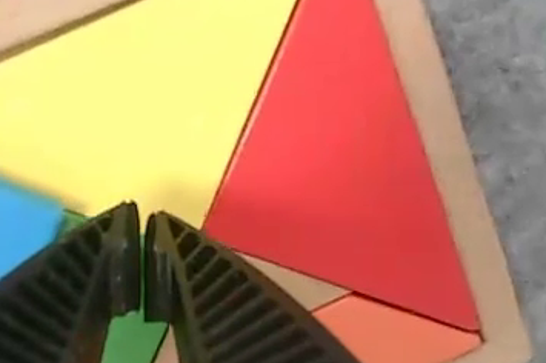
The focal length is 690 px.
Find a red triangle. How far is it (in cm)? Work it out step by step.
Position in the image: (326, 194)
Opposite edges: (221, 184), (413, 120)
Size in the image = √((413 − 221)² + (184 − 120)²) = 202 px
Actual size ≈ 4.2 cm
Depth = focal length × actual size ÷ size in the image = 690 × 4.2 ÷ 202 = 14.3 cm
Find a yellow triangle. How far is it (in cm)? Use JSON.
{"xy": [128, 106], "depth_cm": 13.4}
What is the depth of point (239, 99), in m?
0.136
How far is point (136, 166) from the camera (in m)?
0.136
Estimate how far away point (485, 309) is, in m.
0.156
